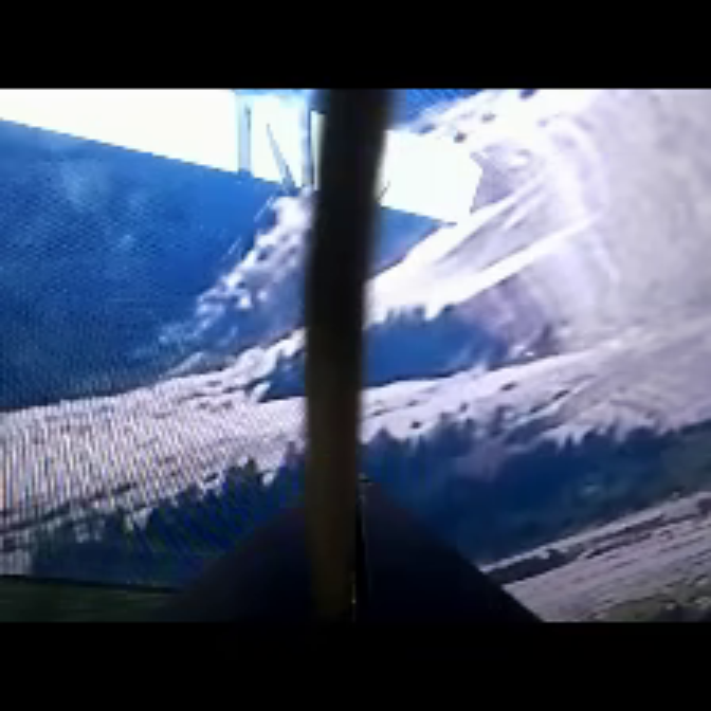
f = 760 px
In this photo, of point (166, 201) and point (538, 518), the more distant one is point (538, 518).
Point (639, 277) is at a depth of 16.3 cm.
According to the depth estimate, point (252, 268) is 15.7 cm from the camera.
